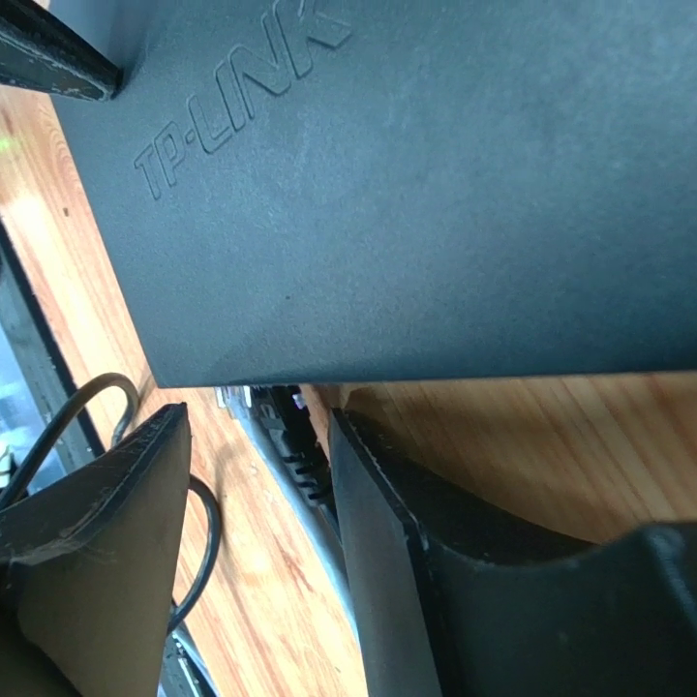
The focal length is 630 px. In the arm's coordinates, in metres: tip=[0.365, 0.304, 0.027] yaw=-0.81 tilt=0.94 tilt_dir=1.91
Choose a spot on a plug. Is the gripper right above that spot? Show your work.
Plug: at (283, 437)
Going straight down, the gripper lands at: (267, 418)
Offset right in the image ≈ 0.005 m
Offset up in the image ≈ -0.002 m
Image right, in the arm's axes = (cos(yaw), sin(yaw)) = (cos(-0.81), sin(-0.81)) = (0.689, -0.724)
Image up, in the arm's axes = (-sin(yaw), cos(yaw)) = (0.724, 0.689)
Move = offset right · image right + offset up · image up = 0.005 · (0.689, -0.724) + (-0.002) · (0.724, 0.689) = (0.002, -0.005) m
New position = tip + move = (0.365, 0.304) + (0.002, -0.005) = (0.367, 0.299) m
Length of the move = √(0.002² + (-0.005)²) = 0.005 m
Lined up (within 0.02 m)? 0.005 < 0.02, so yes
